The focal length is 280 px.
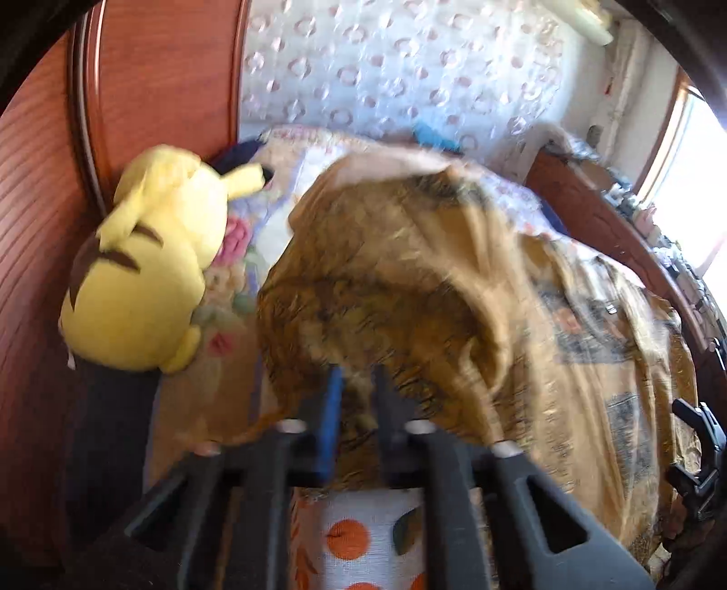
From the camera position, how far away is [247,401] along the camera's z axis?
0.312m

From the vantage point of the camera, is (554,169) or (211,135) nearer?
(211,135)

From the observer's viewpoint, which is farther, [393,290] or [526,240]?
[526,240]

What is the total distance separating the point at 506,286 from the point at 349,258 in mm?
99

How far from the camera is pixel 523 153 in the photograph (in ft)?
5.348

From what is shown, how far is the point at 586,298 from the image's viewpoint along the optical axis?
22.7 cm

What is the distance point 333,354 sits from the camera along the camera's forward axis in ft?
0.454

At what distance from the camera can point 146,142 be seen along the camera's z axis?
15.45 inches

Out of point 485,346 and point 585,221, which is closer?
point 485,346

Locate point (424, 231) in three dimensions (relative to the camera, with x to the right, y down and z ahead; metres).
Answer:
(0.042, -0.045, 0.163)

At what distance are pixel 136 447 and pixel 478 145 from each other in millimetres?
2247

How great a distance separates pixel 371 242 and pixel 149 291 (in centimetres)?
29.4

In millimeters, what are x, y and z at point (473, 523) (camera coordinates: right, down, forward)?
(24, 45, 41)

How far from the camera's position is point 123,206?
9.93 inches

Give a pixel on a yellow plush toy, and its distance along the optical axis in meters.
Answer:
(146, 272), 0.274 meters

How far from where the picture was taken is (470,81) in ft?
4.257

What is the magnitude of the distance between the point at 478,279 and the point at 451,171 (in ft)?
0.318

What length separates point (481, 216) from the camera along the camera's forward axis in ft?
0.561
